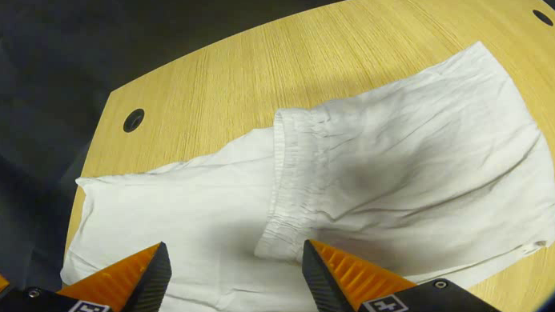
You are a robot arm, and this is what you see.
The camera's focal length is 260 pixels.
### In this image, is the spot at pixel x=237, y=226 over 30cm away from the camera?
No.

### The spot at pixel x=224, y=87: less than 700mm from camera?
Yes.

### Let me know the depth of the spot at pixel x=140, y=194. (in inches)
Around 12.4in.

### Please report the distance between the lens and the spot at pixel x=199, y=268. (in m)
Around 0.238m.

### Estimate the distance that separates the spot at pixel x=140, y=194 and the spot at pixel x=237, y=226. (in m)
Around 0.163m.

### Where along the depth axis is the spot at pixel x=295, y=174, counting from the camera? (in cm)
Around 22.8cm.

